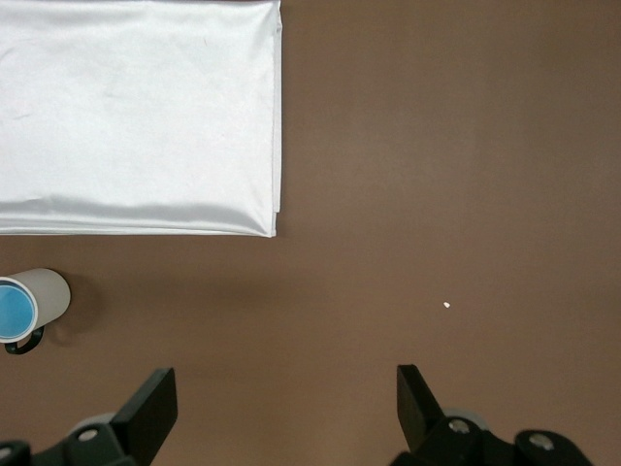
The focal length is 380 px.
Prompt: Depth of the cup at (15, 311) from the viewer, in cm? Just the number.
Response: 53.9

Prompt: Is the camera more than 30 cm away from the small white crumb at (446, 305)?
Response: Yes

Prompt: depth of the surface at (132, 66)
Use cm. Just the number.
Response: 56.1

Prompt: Compute the depth of the surface at (152, 25) in camera coordinates. Use cm. Just the number.
Response: 55.4

Prompt: Is the mug at (51, 289) nearer than 100 cm to the camera or not?
Response: Yes

